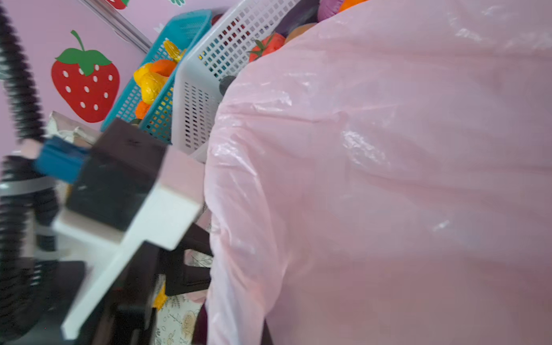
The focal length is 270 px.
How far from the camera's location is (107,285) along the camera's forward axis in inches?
3.65

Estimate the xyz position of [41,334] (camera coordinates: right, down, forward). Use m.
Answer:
(-0.092, 0.059, 0.097)

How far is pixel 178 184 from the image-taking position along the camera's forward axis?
3.33 inches

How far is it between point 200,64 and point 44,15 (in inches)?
19.33

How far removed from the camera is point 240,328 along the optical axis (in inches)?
2.99

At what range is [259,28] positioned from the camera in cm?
46.3

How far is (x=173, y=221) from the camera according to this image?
0.087m

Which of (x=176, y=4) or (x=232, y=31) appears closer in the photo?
(x=232, y=31)

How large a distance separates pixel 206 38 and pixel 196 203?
0.455m

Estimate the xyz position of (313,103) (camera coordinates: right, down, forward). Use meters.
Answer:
(0.017, -0.031, 0.131)

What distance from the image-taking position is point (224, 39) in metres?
0.464

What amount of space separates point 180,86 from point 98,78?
1.427 ft

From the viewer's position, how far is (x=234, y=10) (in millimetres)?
444

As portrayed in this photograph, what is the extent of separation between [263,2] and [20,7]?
24.05 inches

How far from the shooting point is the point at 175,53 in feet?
2.007

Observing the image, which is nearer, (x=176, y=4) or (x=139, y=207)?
(x=139, y=207)
